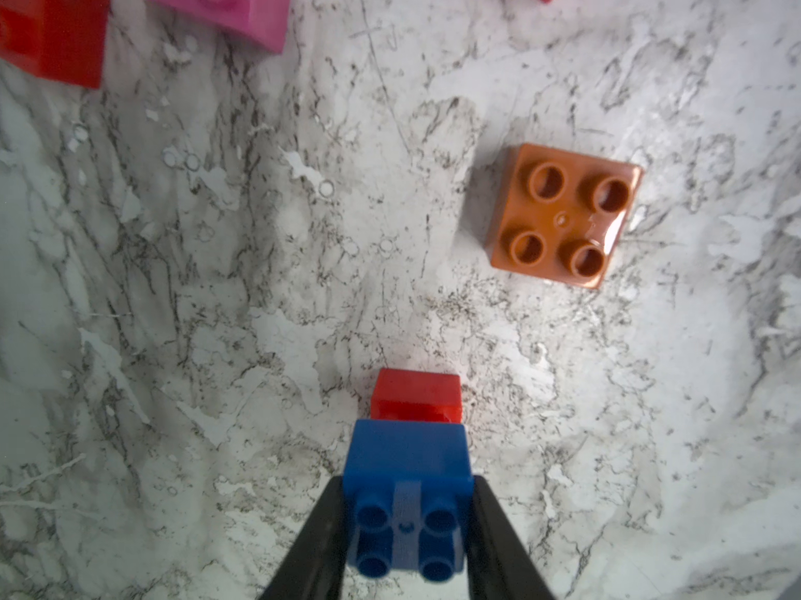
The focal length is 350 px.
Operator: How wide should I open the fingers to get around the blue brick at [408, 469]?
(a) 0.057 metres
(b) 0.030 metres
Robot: b
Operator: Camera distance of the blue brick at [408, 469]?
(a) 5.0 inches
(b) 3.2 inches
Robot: b
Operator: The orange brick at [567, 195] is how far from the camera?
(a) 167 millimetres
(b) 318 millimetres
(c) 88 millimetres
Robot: c
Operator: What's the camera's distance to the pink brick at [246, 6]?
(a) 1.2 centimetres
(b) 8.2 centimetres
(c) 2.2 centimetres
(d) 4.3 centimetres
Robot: b
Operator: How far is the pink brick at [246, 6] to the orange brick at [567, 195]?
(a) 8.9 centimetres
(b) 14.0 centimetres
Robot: a
